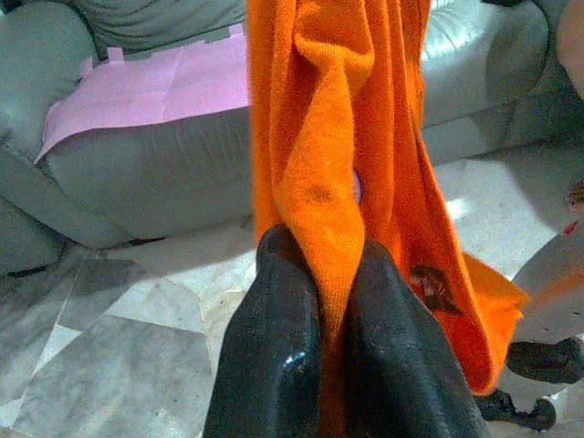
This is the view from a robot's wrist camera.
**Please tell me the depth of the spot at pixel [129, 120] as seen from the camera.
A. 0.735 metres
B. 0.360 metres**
A.

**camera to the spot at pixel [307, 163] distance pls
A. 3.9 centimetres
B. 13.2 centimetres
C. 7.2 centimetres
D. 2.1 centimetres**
C.

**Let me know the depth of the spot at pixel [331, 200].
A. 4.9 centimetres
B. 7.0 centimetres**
B.

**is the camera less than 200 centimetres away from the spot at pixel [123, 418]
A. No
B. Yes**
B.

